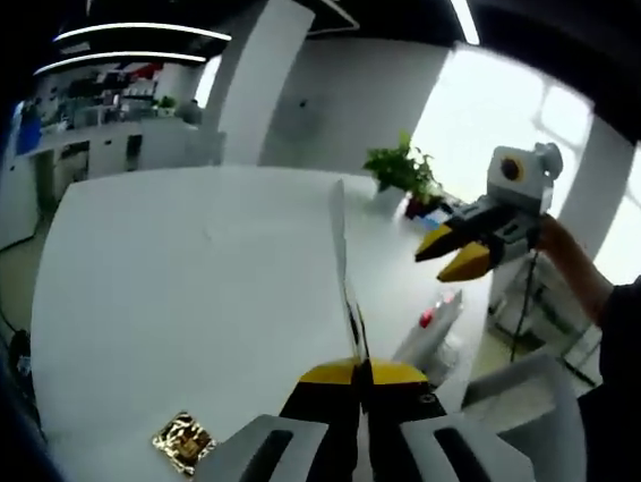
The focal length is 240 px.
[request] Determine the distance from the spot at column 502, row 330 to the spot at column 412, row 158. I need it in m. Answer in JSON.
[reply] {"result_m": 1.93}
[request] Is the spot at column 444, row 287 in excess of 1 meter from the lens? Answer in JSON.
[reply] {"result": false}
[request] distance from camera to the spot at column 230, row 141 in m? Answer in JSON.
[reply] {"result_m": 2.43}
[request] What's nearer the camera in this picture, the spot at column 421, row 119 or the spot at column 412, row 158? Answer in JSON.
[reply] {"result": "spot at column 412, row 158"}
[request] distance from camera to the spot at column 502, row 330 in m? Answer in JSON.
[reply] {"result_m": 1.71}
